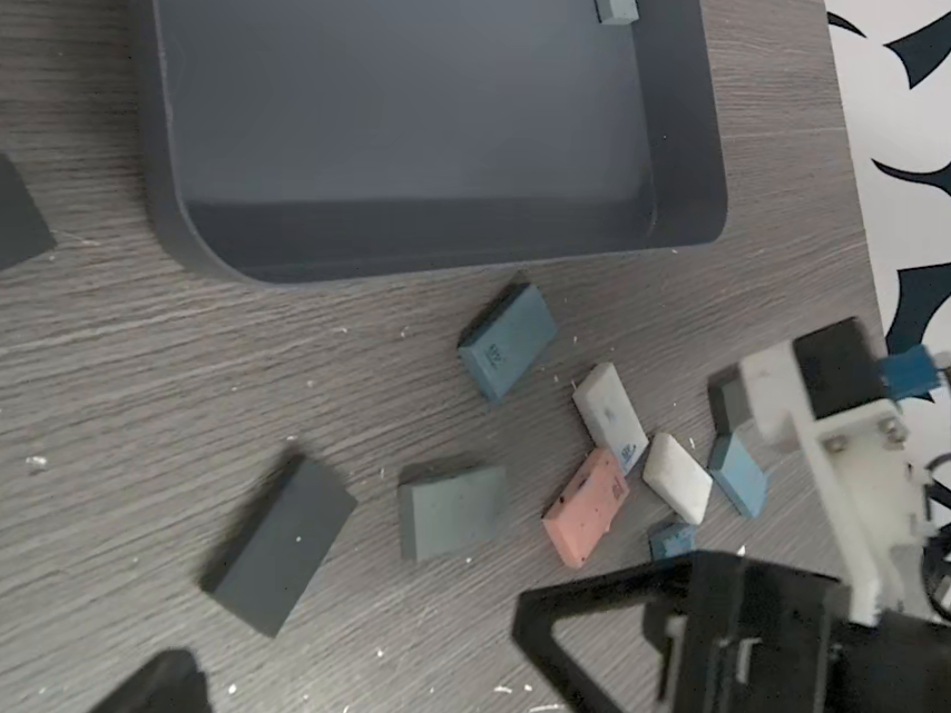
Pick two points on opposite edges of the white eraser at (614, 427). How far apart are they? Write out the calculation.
Real size ≈ 4.9 cm
Endpoints: (590, 374), (632, 467)
Size in the image = √((632 - 590)² + (467 - 374)²) = 102 px
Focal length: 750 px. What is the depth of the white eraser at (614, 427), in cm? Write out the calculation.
Distance = focal length × real size / size in the image = 750 × 4.9 / 102 = 36.0 cm
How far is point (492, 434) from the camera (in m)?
0.307
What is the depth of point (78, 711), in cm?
19.3
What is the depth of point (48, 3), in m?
0.209
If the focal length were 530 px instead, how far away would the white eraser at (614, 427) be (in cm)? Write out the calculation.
Distance = focal length × real size / size in the image = 530 × 4.9 / 102 = 25.5 cm
